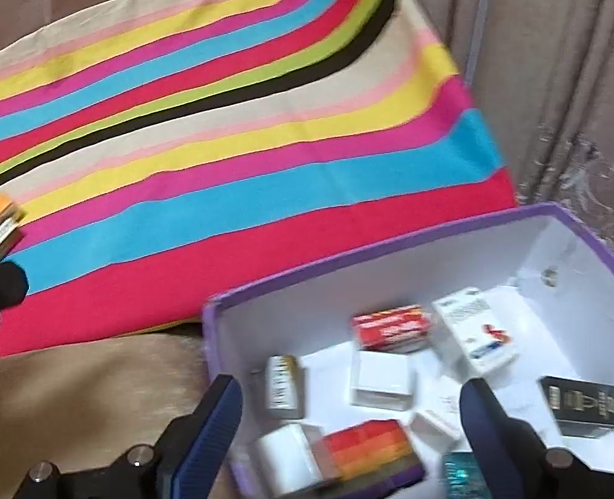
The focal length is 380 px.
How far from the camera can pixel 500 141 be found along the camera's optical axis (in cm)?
87.0

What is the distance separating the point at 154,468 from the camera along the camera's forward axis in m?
0.068

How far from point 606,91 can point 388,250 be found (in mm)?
799

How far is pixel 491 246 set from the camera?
29.7 cm

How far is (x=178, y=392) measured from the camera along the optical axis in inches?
7.27

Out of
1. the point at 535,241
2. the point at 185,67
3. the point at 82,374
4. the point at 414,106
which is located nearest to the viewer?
the point at 82,374

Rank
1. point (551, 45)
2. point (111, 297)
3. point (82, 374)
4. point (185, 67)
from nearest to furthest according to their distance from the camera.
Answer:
1. point (82, 374)
2. point (111, 297)
3. point (185, 67)
4. point (551, 45)

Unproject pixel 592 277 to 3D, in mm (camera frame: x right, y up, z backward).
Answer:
(249, -19, -261)

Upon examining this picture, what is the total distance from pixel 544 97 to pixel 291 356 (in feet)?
3.042

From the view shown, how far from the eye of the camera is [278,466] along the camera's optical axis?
198 mm

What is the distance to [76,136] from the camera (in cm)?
44.1

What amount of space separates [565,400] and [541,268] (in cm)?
13.8

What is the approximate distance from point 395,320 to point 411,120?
0.215 m

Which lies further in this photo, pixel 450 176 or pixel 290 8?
pixel 290 8

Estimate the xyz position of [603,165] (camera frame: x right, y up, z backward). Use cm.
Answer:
(70.2, 22.5, -68.6)

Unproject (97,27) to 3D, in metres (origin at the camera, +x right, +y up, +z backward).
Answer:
(-0.389, 0.407, -0.519)

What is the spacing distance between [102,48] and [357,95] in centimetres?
48.1

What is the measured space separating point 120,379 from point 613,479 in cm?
21.7

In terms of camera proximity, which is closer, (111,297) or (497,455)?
(497,455)

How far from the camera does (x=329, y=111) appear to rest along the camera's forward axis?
409 millimetres

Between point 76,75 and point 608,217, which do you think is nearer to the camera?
point 76,75

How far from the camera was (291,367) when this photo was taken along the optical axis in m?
0.287

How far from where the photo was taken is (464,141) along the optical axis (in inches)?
13.09
